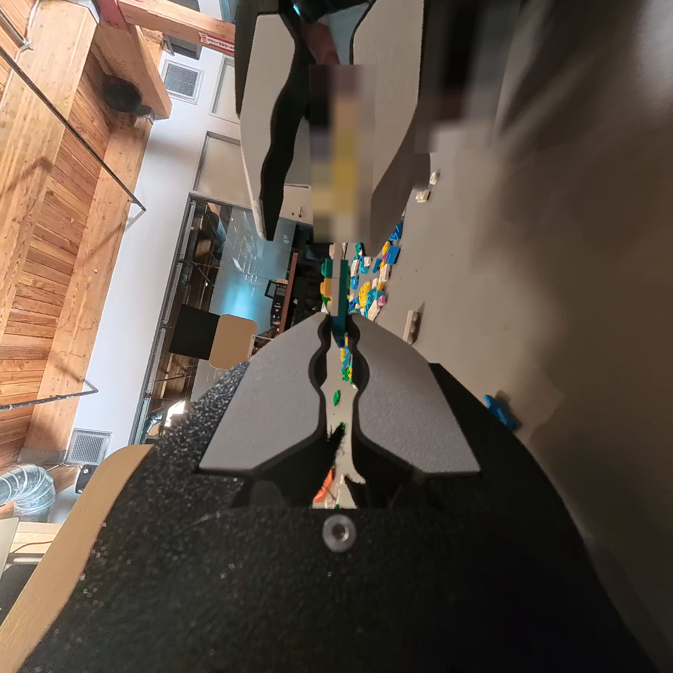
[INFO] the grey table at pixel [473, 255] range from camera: 5.7 inches
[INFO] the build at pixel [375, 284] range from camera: 11.7 inches
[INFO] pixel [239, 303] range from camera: 156.9 inches
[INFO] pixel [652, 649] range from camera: 2.3 inches
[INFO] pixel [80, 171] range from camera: 128.8 inches
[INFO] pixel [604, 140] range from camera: 3.5 inches
